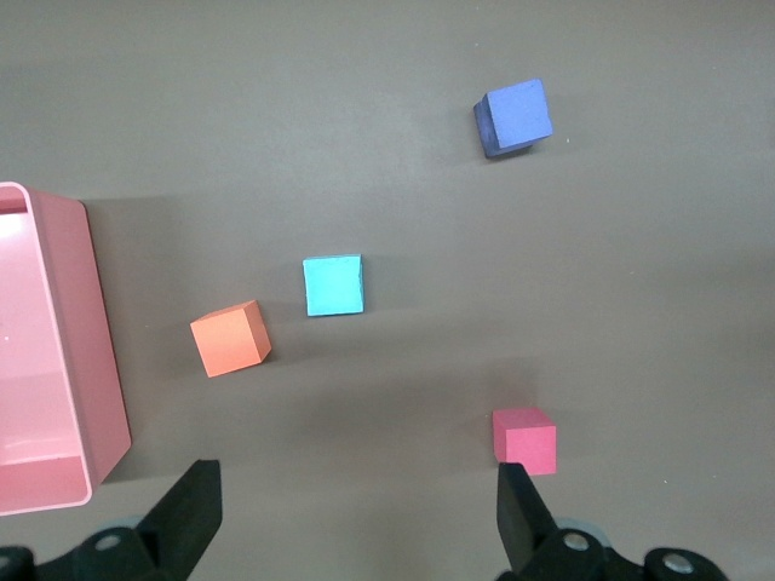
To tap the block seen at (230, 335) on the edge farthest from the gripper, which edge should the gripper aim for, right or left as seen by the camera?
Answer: left
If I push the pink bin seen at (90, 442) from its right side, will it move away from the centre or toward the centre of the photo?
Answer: away from the centre
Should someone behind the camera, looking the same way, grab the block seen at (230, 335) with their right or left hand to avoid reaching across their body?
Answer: left
